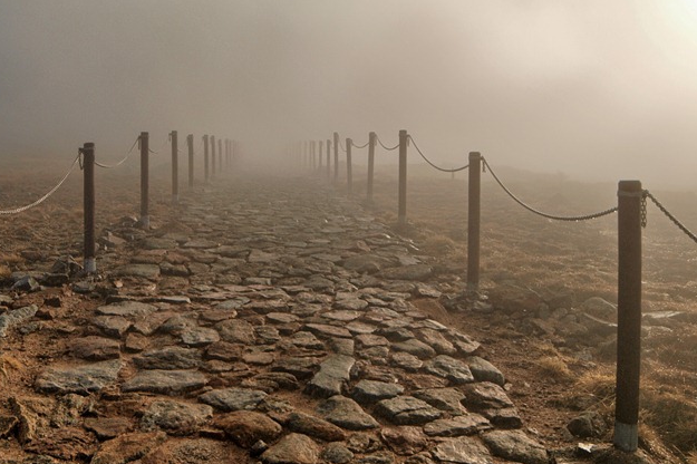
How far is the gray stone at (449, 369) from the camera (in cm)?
435.2
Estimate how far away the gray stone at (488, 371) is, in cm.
430.5
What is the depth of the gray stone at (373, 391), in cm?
387.7
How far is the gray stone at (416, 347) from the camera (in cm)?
474.6
